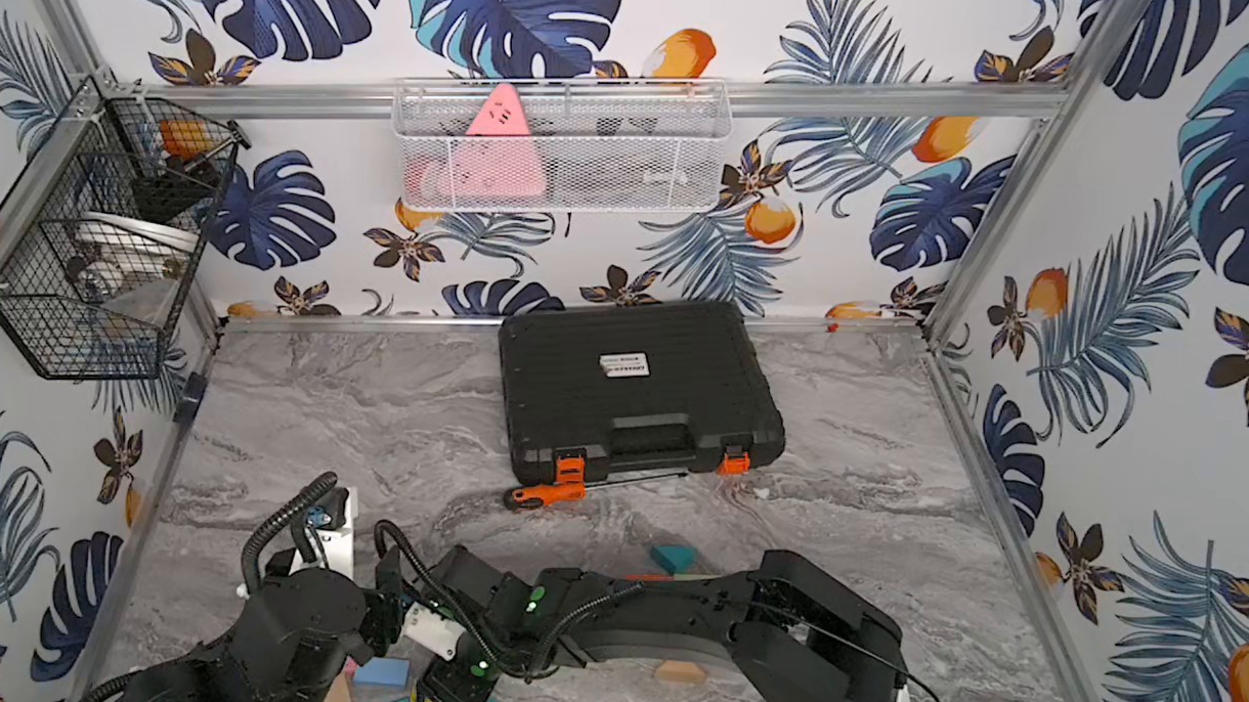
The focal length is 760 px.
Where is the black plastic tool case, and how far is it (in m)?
(598, 388), 1.085 m
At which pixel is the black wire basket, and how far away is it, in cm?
(83, 270), 84.9 cm
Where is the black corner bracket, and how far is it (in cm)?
(198, 382), 116.3 cm
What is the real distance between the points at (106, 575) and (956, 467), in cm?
116.3
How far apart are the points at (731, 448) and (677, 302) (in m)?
0.32
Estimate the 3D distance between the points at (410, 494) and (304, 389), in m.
0.26
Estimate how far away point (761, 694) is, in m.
0.51
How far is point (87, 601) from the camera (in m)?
0.96
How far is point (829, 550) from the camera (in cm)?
99.7
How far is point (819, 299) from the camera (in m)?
1.27
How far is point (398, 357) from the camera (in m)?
1.20
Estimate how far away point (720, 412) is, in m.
1.03
